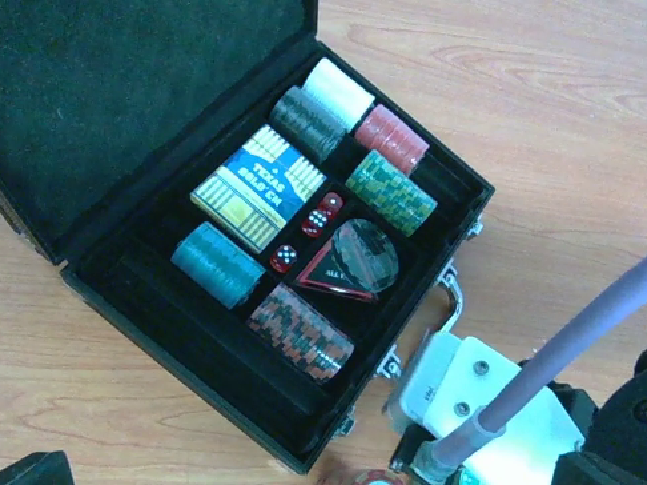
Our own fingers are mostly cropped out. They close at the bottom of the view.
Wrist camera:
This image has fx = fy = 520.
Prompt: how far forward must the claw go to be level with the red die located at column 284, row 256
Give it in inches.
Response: around 12 inches

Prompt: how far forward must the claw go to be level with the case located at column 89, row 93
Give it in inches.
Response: around 9 inches

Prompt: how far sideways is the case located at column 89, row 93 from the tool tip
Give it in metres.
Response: left by 0.12 metres

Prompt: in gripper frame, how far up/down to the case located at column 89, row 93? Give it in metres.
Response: up by 0.05 metres

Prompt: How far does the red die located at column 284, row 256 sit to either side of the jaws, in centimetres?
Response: left by 2 centimetres

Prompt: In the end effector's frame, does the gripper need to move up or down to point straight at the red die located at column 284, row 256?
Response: down

